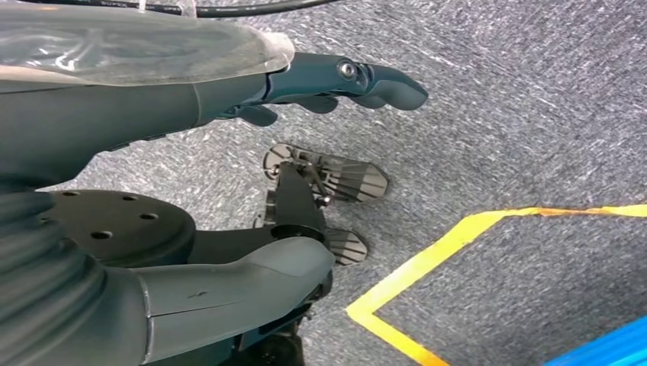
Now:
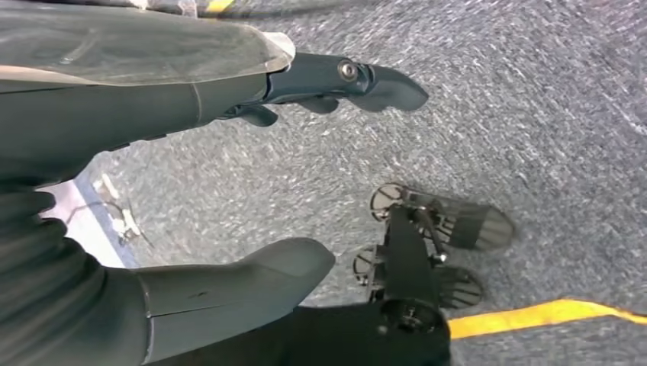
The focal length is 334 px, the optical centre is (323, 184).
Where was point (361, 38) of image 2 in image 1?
out of view
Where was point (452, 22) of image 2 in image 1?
out of view
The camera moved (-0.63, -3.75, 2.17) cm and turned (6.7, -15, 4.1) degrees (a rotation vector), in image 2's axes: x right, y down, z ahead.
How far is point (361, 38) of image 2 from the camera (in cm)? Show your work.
Same point in image 1: out of view, so can't triangulate
Depth ≈ 75.5 cm
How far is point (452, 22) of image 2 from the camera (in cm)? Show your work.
Same point in image 1: out of view, so can't triangulate
Depth ≈ 67.2 cm
